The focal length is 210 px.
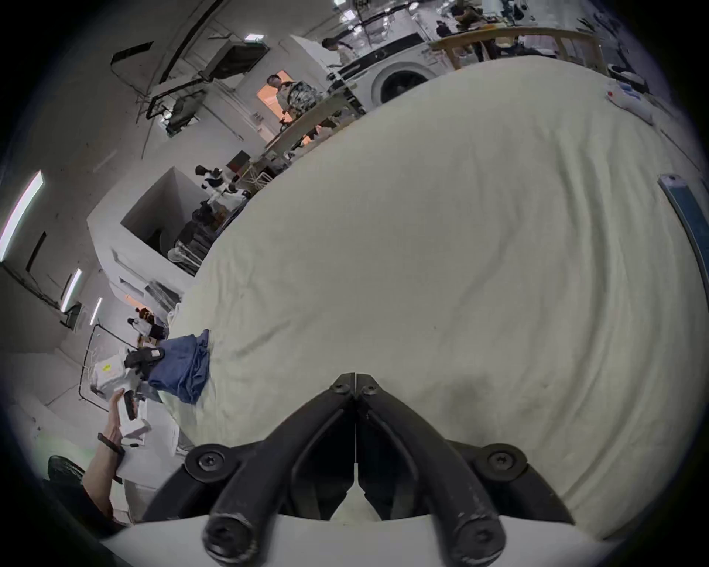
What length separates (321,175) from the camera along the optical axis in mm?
502

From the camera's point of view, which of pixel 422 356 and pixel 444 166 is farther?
pixel 444 166

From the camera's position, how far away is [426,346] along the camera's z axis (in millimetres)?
145

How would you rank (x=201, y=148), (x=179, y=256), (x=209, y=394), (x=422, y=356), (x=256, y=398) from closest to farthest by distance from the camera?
(x=422, y=356) < (x=256, y=398) < (x=209, y=394) < (x=179, y=256) < (x=201, y=148)

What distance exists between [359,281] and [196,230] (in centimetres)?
538.2

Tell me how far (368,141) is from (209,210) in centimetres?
482.1

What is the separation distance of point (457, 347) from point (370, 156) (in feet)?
1.31

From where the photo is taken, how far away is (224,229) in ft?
3.48

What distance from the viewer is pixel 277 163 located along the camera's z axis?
16.166 feet

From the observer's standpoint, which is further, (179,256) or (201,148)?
(201,148)

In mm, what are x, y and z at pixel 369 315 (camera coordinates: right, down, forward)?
(14, 29, 191)

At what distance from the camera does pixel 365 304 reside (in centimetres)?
20.0

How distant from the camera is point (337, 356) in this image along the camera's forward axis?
18.9cm

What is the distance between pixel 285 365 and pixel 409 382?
147 millimetres

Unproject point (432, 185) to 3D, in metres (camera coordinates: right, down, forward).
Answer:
(0.095, -0.119, 0.226)

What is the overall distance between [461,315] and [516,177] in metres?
0.16

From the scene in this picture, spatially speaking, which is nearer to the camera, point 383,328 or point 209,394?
point 383,328

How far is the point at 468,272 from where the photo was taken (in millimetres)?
151

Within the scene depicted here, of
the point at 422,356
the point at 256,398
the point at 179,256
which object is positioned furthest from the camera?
the point at 179,256

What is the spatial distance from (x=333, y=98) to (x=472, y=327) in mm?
1600

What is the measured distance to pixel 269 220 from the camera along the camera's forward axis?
0.56 meters

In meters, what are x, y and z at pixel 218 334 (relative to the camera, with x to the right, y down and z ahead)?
(-0.289, 0.109, 0.379)

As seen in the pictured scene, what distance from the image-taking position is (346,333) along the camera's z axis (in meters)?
0.20
